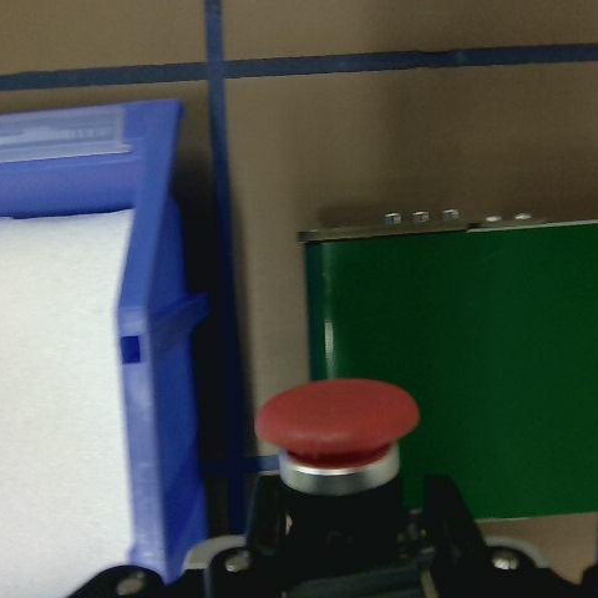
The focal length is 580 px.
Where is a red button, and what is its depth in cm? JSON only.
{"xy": [344, 422], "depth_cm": 14.1}
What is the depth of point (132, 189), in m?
0.298
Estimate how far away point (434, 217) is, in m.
0.350
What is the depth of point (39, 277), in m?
0.318
